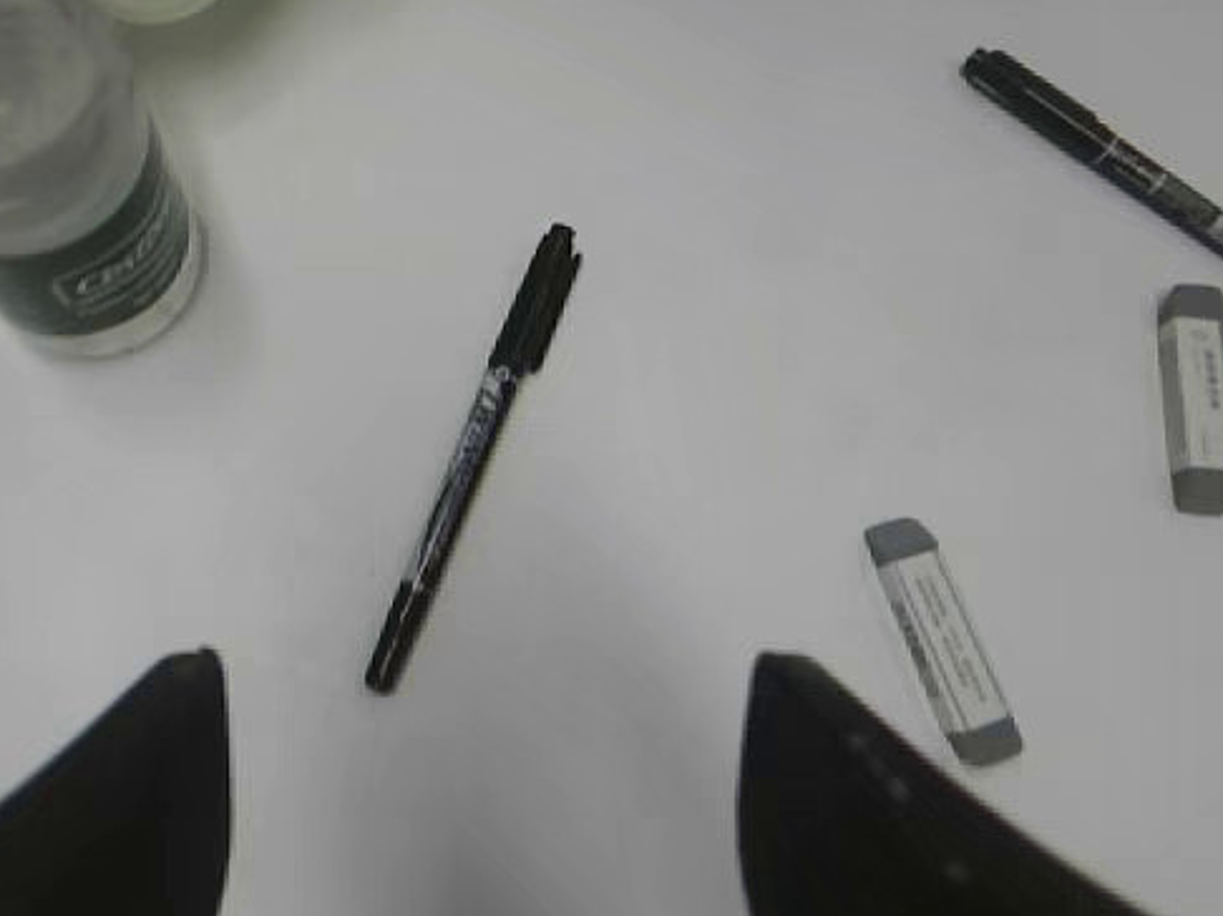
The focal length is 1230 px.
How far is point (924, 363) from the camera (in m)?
0.363
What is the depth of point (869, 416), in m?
0.358
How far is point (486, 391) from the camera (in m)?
0.345
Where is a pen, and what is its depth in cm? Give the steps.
Position in the image: (476, 456)
Edge pixels: (373, 691), (572, 229)
Size in the image = √((572 − 373)² + (691 − 229)²) = 503 px
Real size ≈ 14.3 cm
Depth = focal length × real size ÷ size in the image = 1230 × 14.3 ÷ 503 = 35.0 cm
